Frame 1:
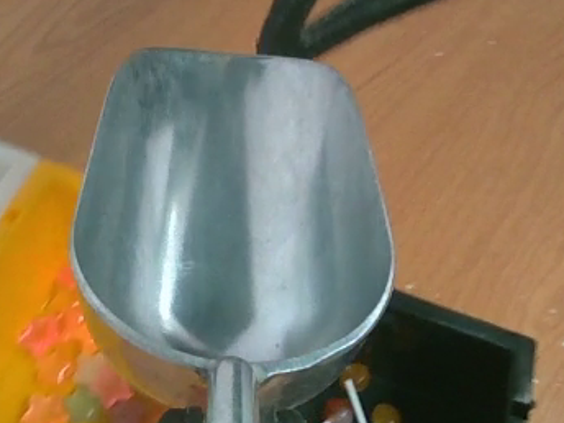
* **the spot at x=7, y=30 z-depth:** 45.0 cm.
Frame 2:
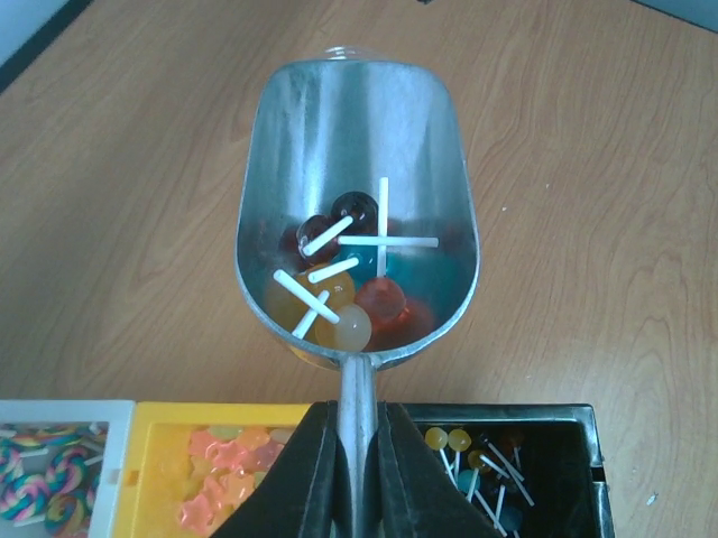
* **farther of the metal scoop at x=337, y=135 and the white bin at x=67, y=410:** The white bin.
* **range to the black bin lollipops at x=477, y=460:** 28.3 cm.
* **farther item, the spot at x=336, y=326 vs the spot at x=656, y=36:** The spot at x=656, y=36.
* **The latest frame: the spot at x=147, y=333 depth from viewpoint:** 30.7 cm.
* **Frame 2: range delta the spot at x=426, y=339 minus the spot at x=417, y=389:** -21.3 cm.
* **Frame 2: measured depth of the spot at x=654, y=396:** 31.9 cm.
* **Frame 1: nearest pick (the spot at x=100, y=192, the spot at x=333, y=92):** The spot at x=100, y=192.
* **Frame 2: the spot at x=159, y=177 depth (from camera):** 34.9 cm.
